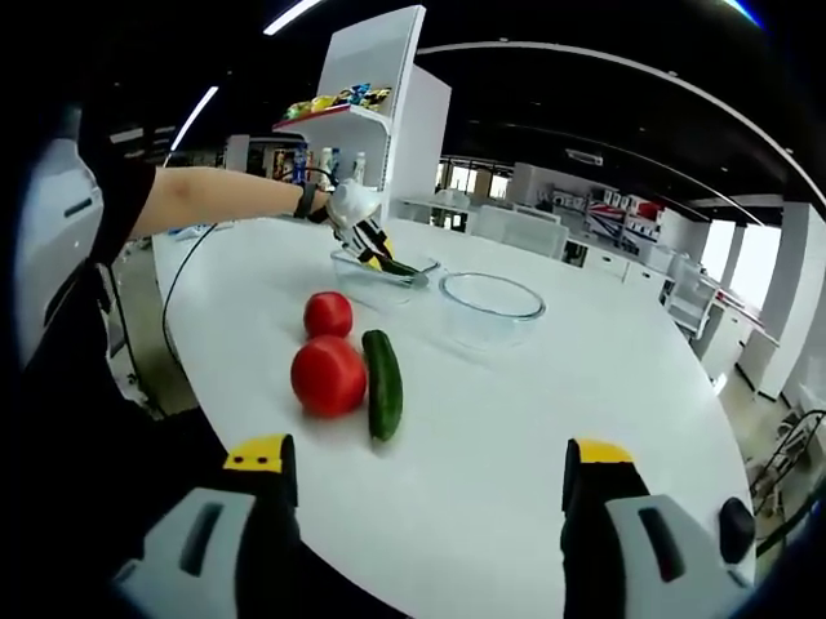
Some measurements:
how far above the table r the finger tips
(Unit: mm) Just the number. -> 108
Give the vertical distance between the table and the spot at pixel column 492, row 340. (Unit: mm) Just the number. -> 0
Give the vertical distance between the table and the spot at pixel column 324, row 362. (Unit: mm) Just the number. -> 61
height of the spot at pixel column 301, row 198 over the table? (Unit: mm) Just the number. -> 173
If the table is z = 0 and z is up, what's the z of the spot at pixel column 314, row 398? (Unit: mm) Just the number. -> 34
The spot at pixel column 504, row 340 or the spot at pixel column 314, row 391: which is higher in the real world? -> spot at pixel column 314, row 391
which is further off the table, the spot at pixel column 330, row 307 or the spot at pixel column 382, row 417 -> spot at pixel column 330, row 307
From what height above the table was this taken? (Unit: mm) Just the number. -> 213
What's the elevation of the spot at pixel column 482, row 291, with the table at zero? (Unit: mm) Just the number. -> 36
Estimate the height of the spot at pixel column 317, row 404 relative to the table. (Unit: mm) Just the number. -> 28
